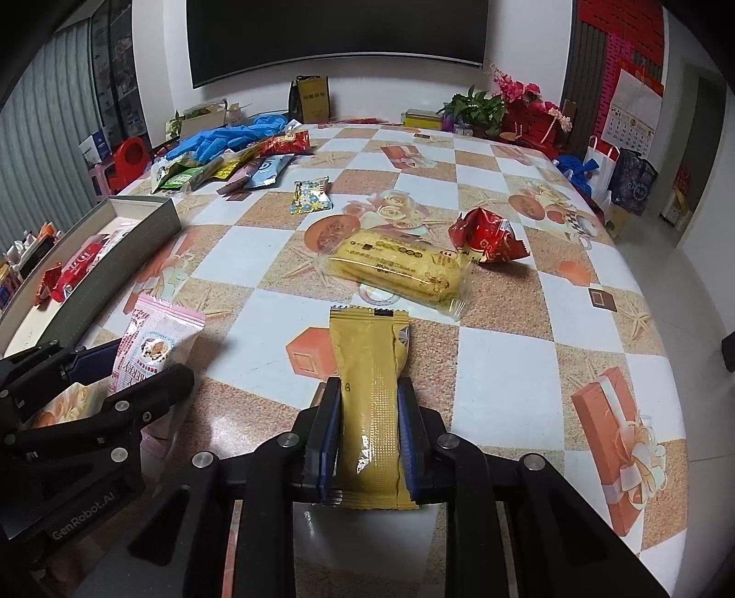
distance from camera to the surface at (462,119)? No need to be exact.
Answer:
Roughly 1014 mm
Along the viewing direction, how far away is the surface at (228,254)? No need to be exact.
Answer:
Roughly 193 mm
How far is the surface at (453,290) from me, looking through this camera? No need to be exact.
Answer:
Roughly 154 mm
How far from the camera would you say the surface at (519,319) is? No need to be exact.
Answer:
Roughly 154 mm
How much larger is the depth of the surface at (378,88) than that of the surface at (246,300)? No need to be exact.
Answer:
Roughly 1014 mm
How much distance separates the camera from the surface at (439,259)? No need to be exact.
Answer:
Roughly 163 mm
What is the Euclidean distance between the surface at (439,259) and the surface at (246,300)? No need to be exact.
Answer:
Roughly 120 mm
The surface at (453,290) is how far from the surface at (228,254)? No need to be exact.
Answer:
Roughly 162 mm
